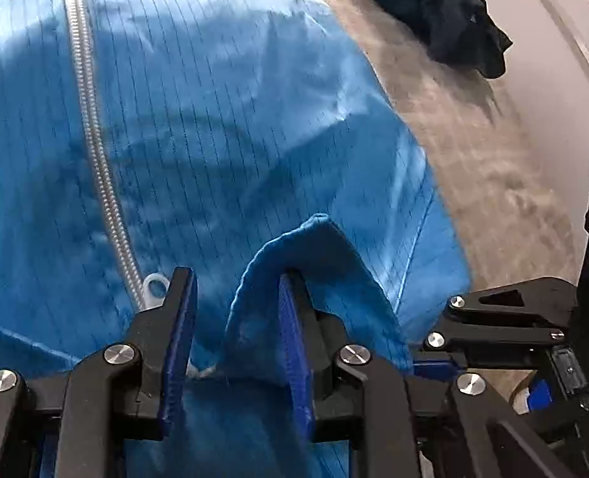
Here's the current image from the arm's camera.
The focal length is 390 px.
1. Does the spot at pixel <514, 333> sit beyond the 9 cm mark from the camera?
Yes.
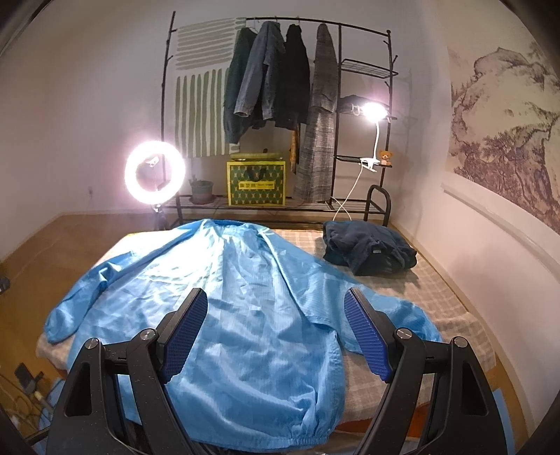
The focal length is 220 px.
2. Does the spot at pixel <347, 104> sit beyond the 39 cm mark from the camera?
Yes.
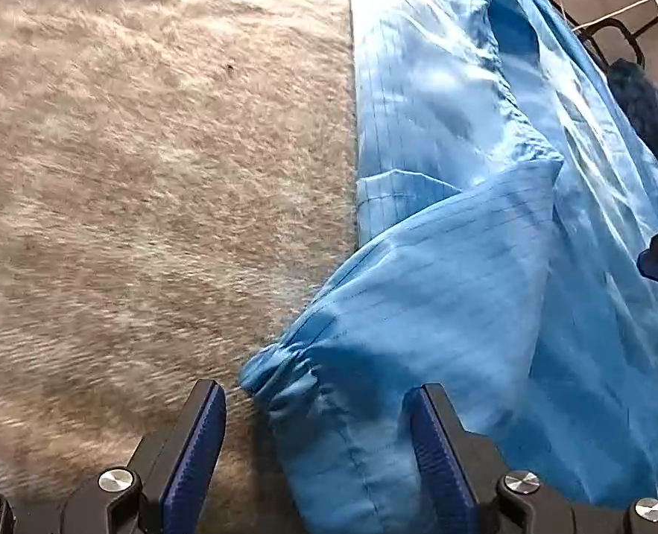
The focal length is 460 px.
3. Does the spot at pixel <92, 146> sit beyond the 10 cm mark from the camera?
Yes.
